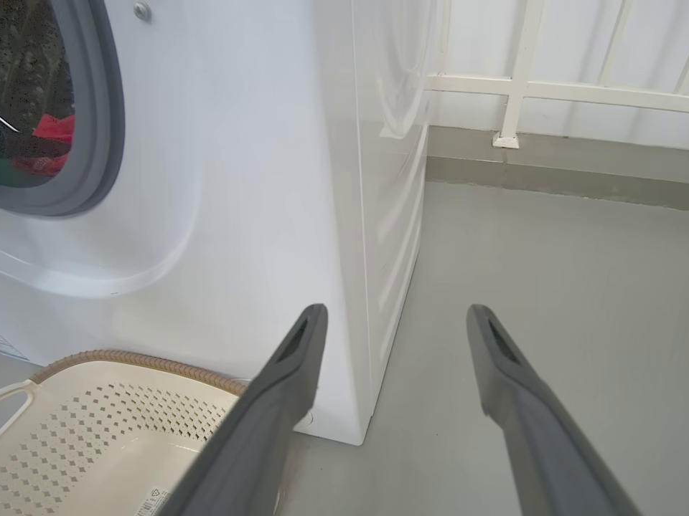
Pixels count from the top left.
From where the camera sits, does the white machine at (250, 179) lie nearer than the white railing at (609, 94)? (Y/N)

Y

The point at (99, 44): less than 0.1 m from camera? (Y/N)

N

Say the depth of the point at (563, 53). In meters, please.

0.778 m

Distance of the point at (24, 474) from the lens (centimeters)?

36.3 cm

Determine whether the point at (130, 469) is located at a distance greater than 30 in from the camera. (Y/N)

N

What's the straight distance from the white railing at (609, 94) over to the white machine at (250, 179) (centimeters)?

94.8 cm

